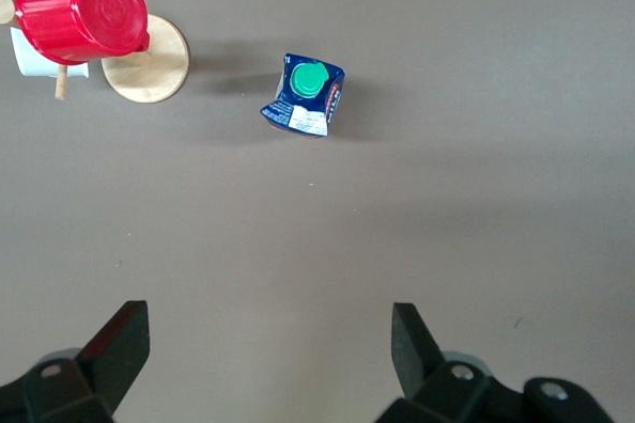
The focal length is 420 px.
- depth to the green cap: 400 mm
- end effector aim correction toward the green cap: 24 mm to the right and 133 mm up
